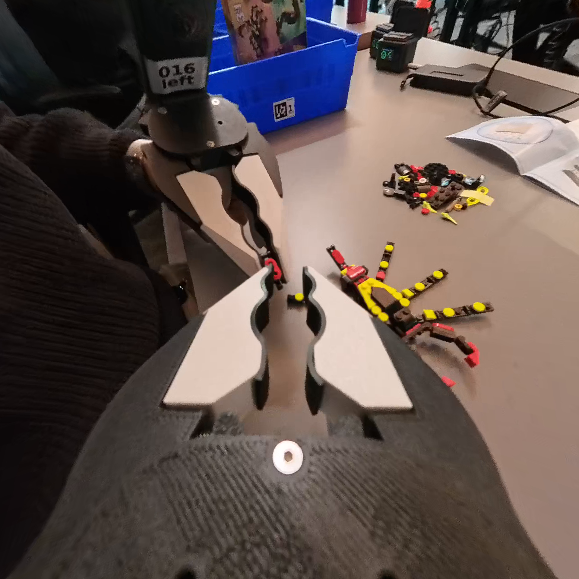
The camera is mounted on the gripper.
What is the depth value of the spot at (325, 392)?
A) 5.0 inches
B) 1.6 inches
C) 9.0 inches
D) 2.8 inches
D)
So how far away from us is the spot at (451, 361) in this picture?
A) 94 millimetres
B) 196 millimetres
B)
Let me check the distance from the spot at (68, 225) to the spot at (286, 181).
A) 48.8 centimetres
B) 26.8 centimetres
B)
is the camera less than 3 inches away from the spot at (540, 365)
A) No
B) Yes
A)
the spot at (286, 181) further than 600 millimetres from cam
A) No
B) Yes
A)
